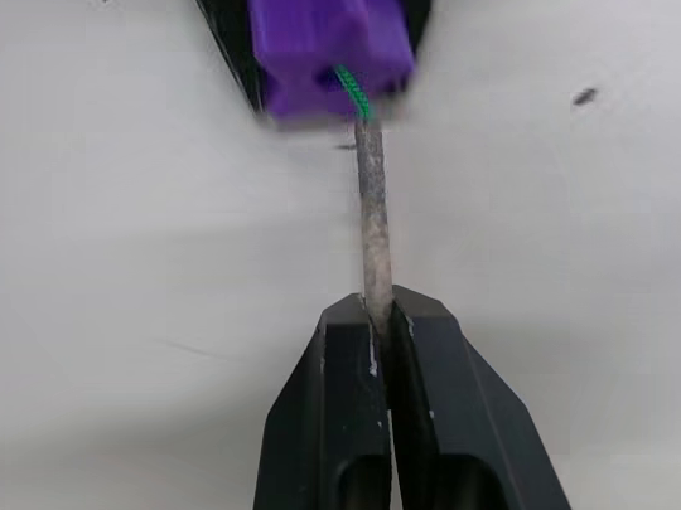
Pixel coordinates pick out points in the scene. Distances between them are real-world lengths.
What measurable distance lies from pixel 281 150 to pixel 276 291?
0.112ft

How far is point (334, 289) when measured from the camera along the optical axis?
107mm

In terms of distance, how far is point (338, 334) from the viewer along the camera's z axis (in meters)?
0.074

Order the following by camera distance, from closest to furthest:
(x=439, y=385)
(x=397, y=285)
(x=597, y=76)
1. (x=439, y=385)
2. (x=397, y=285)
3. (x=597, y=76)

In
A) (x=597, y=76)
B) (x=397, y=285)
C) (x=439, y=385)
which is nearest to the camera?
(x=439, y=385)

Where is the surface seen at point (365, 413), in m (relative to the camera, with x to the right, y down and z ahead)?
(0.003, 0.020, 0.062)

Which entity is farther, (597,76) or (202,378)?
(597,76)

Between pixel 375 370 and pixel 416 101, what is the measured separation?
0.256ft

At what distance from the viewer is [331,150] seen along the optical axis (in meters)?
0.118

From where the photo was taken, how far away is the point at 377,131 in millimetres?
110

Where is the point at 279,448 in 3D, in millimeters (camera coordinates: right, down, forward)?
(-8, 25, 63)

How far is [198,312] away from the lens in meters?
0.107

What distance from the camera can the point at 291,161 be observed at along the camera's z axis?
0.117m

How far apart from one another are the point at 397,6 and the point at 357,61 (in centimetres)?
1.8

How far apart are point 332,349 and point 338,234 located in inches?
1.72

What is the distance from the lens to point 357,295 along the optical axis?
3.70 inches

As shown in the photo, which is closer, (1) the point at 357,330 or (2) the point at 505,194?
(1) the point at 357,330

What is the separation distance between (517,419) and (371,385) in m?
0.020

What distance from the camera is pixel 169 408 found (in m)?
0.100

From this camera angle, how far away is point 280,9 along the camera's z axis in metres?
0.098

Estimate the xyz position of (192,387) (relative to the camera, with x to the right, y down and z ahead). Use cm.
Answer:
(-3.1, 2.8, 10.2)

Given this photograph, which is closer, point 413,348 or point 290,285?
point 413,348

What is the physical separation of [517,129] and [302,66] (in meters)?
0.058
